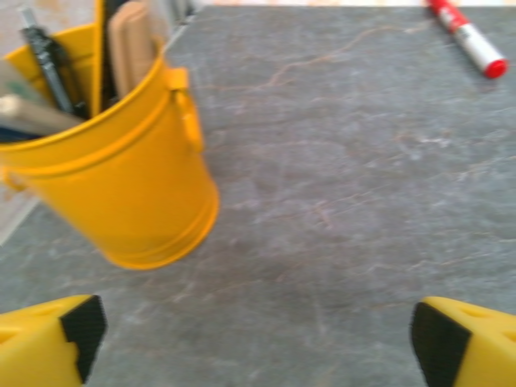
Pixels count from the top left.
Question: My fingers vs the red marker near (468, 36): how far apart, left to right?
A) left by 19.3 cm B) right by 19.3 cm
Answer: B)

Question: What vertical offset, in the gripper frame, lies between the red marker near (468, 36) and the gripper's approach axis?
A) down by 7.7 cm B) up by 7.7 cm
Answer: B)

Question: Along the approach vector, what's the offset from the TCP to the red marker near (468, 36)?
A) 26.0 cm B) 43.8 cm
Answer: A)

